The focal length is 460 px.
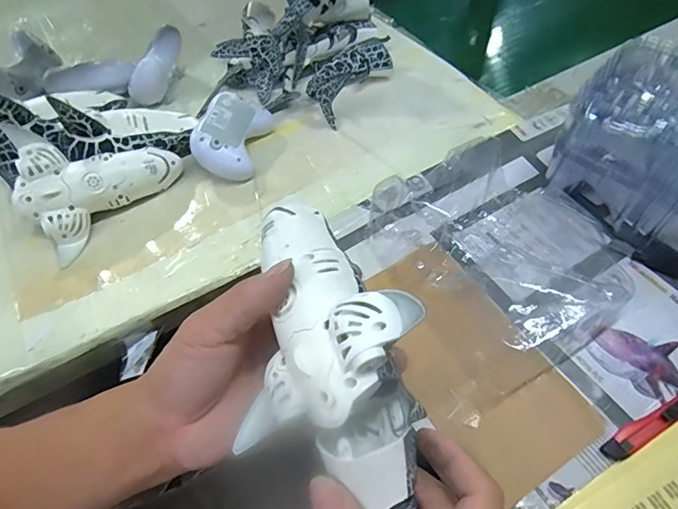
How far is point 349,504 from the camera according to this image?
0.701 feet

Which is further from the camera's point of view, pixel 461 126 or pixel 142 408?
pixel 461 126

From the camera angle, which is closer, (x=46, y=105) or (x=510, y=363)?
(x=510, y=363)

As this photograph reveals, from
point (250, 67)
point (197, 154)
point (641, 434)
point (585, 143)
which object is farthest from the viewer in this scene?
point (250, 67)

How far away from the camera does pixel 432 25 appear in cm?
74.1

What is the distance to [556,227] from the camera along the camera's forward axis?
1.509ft

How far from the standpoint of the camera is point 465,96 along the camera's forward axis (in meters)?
0.574

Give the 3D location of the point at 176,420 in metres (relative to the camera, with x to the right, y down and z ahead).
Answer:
(-0.092, 0.094, 0.260)

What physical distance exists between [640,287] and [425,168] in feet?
0.770

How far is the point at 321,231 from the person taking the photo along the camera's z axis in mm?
283

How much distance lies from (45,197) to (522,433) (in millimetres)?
468

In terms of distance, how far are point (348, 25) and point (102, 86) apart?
0.328 metres

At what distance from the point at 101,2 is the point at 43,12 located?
0.380ft

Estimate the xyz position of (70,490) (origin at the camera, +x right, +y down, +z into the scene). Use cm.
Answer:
(-15.7, 13.8, 26.9)

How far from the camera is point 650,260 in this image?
17.08 inches

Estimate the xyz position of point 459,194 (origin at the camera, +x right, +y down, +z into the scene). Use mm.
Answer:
(125, -63, 480)

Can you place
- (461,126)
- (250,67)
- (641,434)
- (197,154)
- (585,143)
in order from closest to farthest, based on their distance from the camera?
(641,434) < (585,143) < (197,154) < (461,126) < (250,67)

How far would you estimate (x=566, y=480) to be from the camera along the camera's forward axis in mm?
325

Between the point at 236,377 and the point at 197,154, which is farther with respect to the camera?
the point at 197,154

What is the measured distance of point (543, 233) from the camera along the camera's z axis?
456 millimetres

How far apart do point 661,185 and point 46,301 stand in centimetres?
55.5

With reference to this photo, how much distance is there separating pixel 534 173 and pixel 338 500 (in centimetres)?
41.3

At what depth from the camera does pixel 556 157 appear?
457 millimetres
